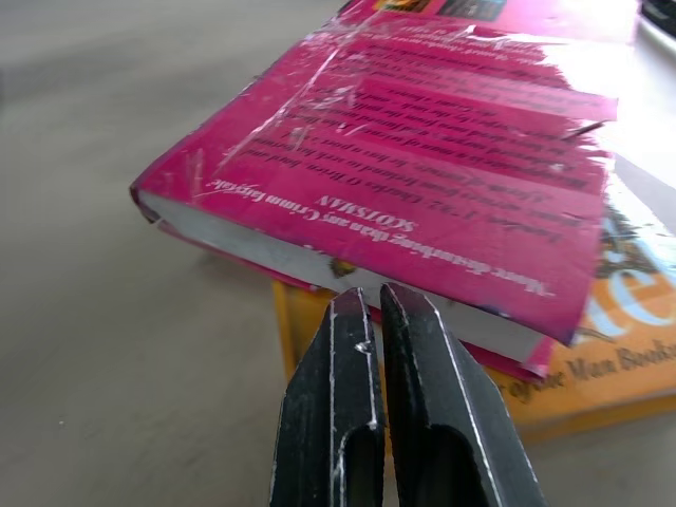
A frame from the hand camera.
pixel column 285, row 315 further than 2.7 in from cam Yes.
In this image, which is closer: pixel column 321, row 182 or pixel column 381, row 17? Pixel column 321, row 182.
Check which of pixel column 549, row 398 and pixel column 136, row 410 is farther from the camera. Pixel column 136, row 410.
